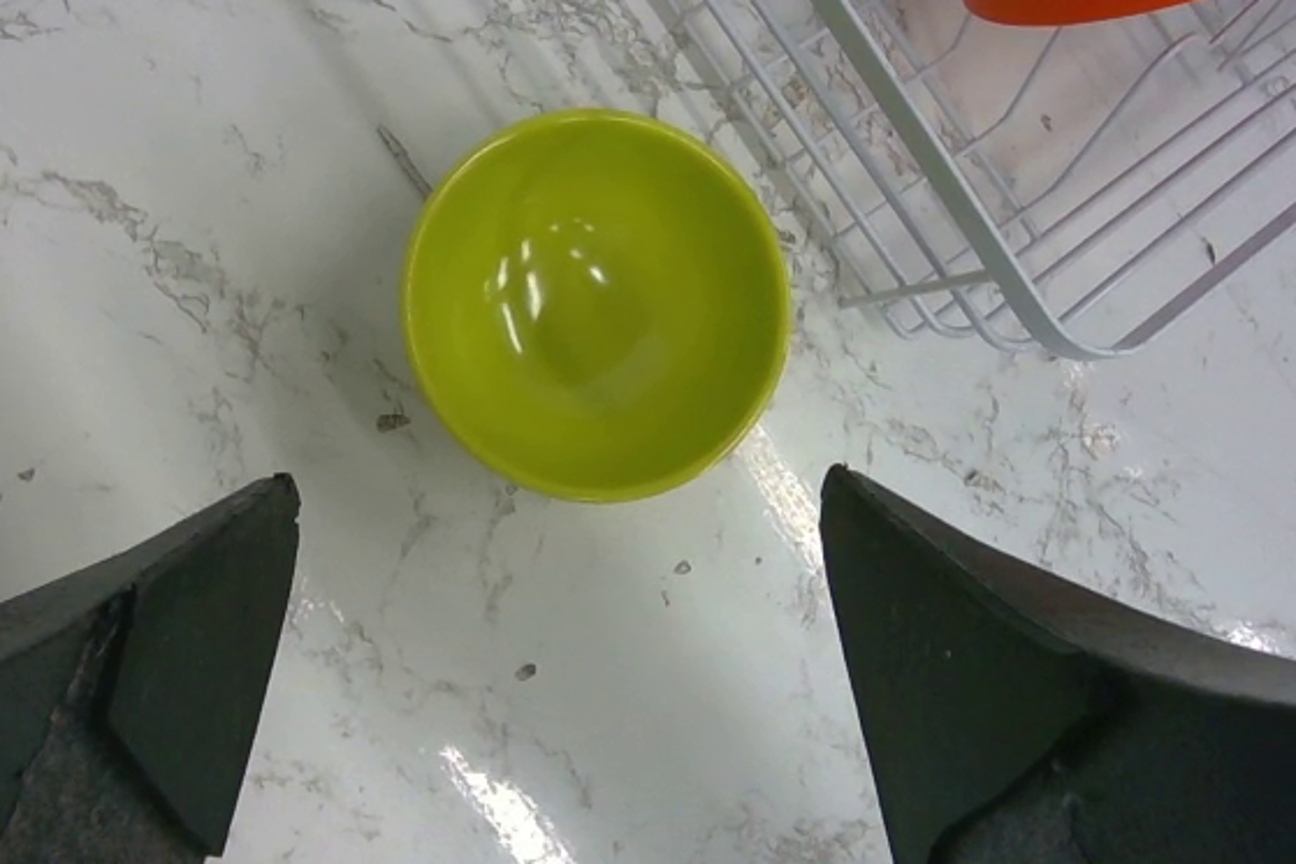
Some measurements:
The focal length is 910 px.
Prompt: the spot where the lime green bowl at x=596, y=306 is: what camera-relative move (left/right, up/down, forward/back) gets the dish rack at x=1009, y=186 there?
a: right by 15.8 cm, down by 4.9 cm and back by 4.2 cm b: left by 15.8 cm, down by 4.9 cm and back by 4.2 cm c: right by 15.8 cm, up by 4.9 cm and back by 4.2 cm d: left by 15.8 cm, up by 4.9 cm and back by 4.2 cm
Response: b

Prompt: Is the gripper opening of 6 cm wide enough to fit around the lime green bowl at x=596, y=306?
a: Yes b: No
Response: b

